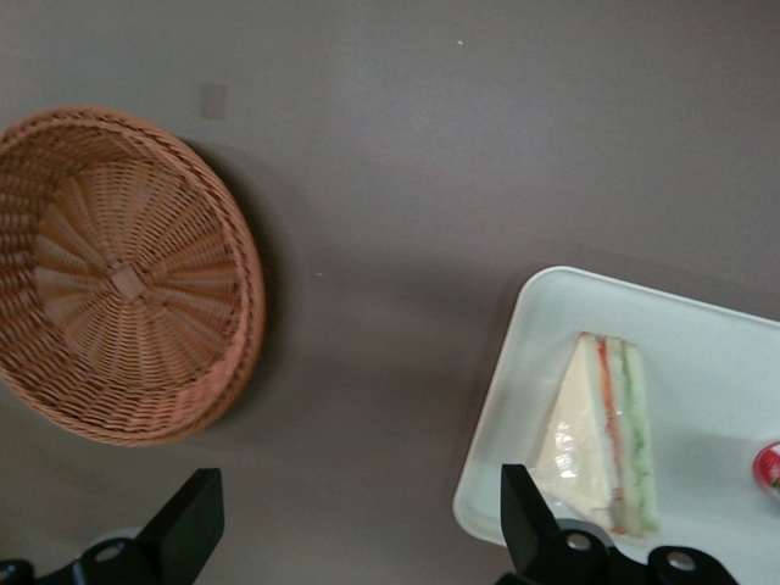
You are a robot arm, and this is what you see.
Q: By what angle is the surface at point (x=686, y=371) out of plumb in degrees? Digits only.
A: 90
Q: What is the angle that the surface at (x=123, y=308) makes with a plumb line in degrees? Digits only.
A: 87
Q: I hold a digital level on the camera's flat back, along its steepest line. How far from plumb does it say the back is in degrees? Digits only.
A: 76
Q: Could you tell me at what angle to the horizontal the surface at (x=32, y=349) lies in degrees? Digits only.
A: 60
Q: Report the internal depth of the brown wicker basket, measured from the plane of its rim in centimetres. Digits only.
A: 4.8
